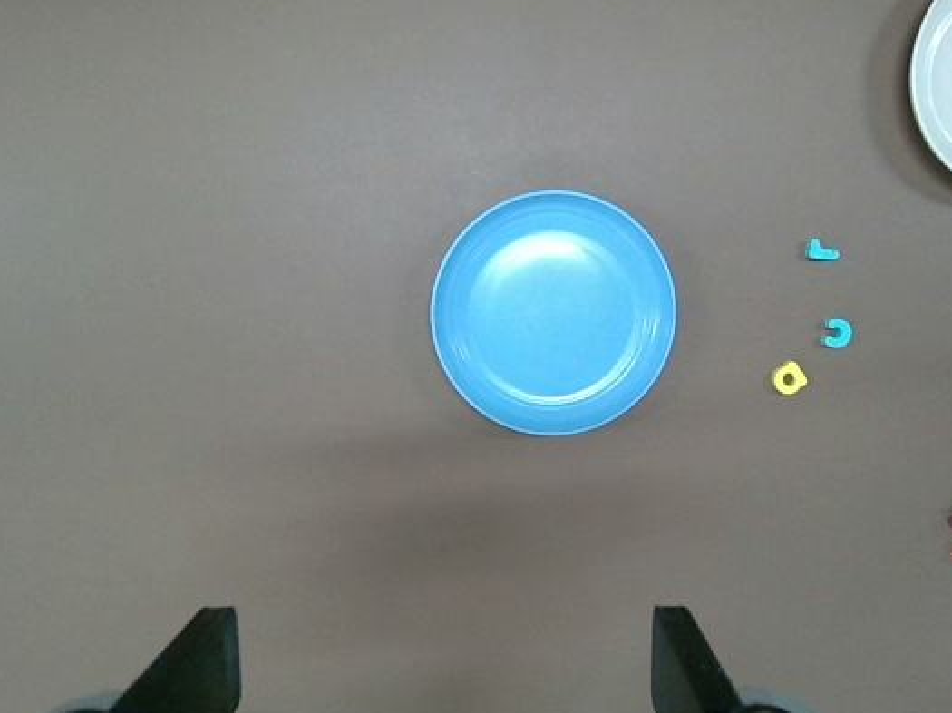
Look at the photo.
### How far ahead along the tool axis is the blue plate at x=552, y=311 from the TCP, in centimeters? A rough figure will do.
about 43 cm

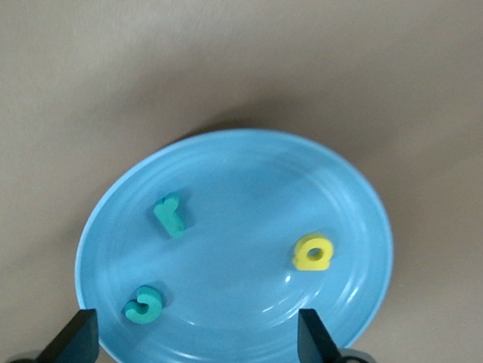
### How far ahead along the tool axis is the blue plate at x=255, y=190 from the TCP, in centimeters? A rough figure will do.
about 5 cm

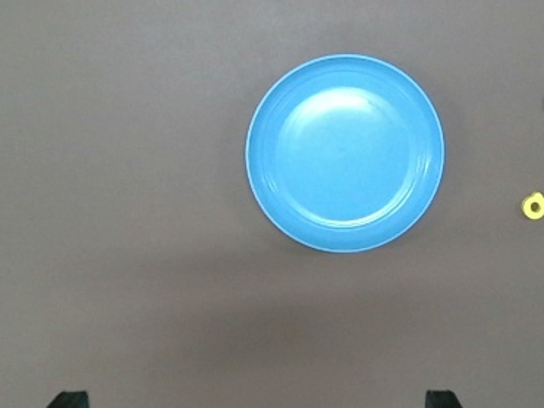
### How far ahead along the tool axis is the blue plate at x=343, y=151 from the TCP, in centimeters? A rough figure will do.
about 43 cm

